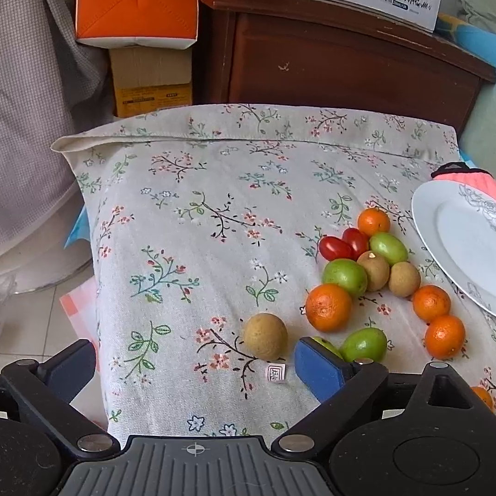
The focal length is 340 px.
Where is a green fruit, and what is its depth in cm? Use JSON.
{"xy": [365, 345], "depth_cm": 17.9}
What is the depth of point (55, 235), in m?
0.571
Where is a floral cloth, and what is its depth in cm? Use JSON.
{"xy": [178, 227], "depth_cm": 27.5}
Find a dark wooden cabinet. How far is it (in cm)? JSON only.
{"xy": [335, 57], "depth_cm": 36.1}
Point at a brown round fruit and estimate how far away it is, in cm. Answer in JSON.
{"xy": [266, 337], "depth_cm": 18.9}
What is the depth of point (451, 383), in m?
0.073
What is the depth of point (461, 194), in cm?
32.0
